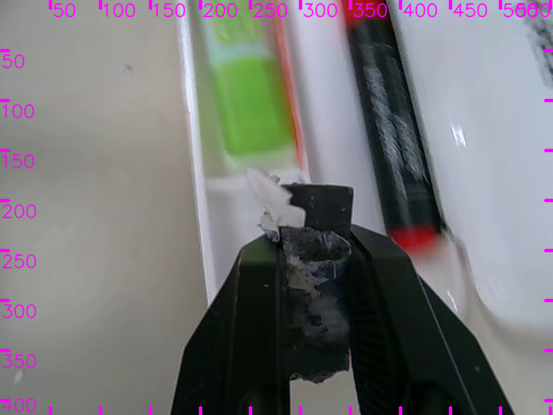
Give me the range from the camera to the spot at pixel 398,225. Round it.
Roughly 0.16 meters.
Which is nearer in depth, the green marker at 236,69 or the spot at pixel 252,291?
The spot at pixel 252,291.
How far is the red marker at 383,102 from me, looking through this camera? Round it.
Roughly 0.17 meters.
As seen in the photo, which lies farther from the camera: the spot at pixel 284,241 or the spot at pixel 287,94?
The spot at pixel 287,94.
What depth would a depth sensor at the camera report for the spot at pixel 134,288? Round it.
Roughly 0.16 meters.
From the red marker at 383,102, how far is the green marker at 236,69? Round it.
Roughly 0.06 meters.
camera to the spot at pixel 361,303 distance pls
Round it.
Roughly 0.08 meters.
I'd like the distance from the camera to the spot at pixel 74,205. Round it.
Roughly 0.17 meters.
